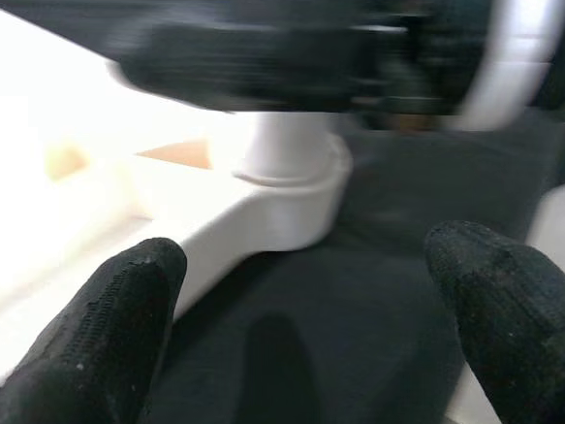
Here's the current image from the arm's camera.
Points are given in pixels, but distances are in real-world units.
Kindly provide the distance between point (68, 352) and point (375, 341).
4.9 inches
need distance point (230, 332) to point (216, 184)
2.3 inches
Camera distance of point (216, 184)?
6.3 inches
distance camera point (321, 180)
6.6 inches
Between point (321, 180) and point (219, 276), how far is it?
2.3 inches
